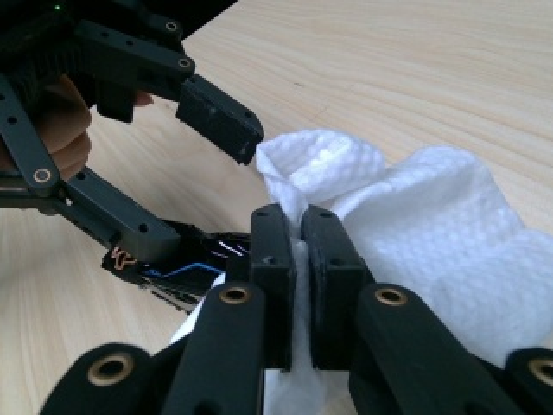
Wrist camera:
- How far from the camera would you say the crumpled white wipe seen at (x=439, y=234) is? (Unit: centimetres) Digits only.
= 10.0
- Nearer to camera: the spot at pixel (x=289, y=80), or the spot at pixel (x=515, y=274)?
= spot at pixel (x=515, y=274)
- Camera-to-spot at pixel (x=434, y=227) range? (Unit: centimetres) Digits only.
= 10.1
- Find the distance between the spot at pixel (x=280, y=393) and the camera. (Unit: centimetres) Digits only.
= 7.9
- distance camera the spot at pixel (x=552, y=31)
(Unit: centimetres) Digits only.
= 23.8
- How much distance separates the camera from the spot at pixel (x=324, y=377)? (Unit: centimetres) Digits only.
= 8.2
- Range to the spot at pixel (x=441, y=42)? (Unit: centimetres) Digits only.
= 27.0
